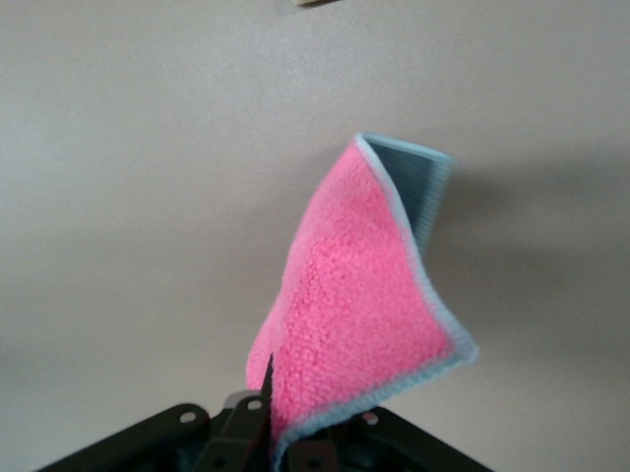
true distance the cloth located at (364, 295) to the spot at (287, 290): 2.9 cm
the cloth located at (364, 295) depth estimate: 13.1 cm
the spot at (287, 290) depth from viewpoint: 14.2 cm
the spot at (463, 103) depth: 23.6 cm
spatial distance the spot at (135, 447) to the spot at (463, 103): 23.9 cm
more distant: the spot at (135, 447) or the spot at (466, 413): The spot at (466, 413)
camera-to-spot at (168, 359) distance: 34.0 cm
